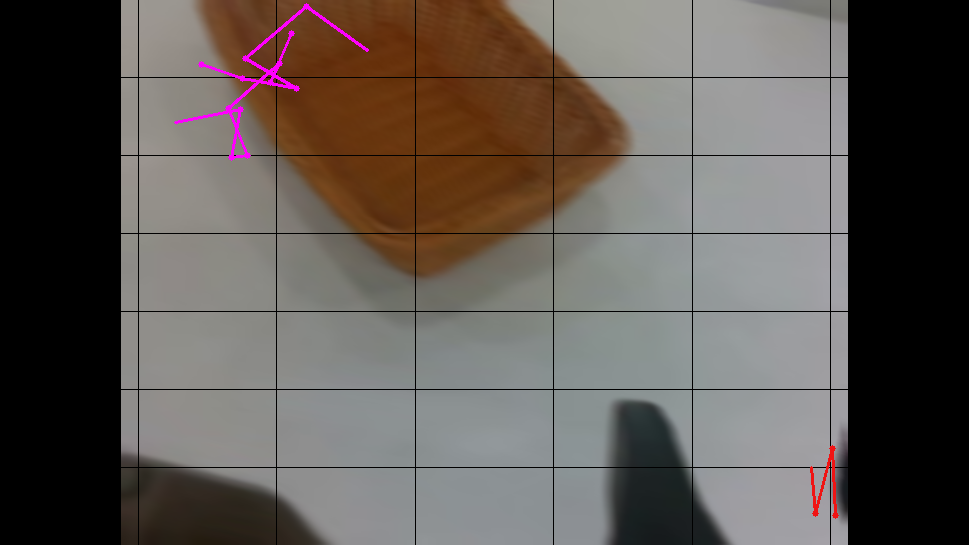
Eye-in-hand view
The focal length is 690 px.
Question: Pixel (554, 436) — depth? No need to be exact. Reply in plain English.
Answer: The depth is 438 mm.

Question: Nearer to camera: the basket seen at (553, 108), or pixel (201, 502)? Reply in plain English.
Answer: That's pixel (201, 502).

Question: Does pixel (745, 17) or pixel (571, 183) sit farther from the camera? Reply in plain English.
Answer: Pixel (745, 17) lies farther out.

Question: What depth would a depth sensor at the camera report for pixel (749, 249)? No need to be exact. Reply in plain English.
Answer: Somewhere near 523 mm.

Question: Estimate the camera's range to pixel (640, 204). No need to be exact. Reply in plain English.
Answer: The depth is 541 mm.

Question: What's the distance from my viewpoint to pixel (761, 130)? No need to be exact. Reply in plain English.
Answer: The camera is 590 mm from pixel (761, 130).

